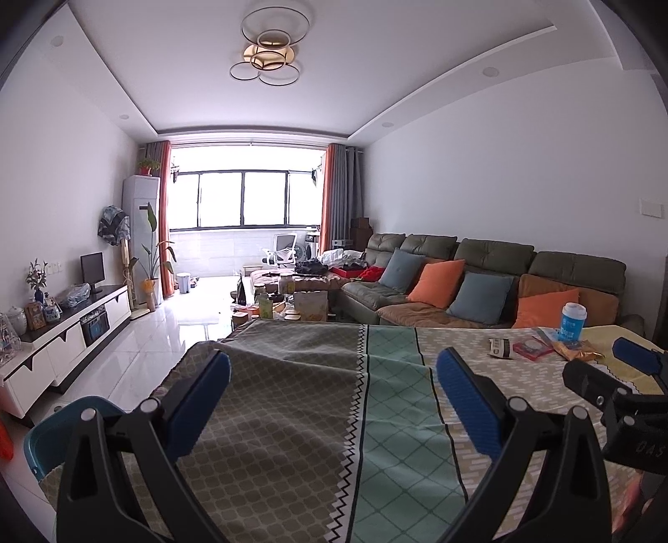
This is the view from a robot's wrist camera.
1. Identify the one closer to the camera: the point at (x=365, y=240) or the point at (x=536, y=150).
The point at (x=536, y=150)
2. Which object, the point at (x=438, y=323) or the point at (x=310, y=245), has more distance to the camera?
The point at (x=310, y=245)
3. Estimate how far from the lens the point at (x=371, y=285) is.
7.3 feet
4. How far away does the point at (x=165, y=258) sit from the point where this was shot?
9.1 feet
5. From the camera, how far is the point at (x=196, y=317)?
7.8 feet
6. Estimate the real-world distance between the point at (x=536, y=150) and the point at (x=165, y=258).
12.9 feet
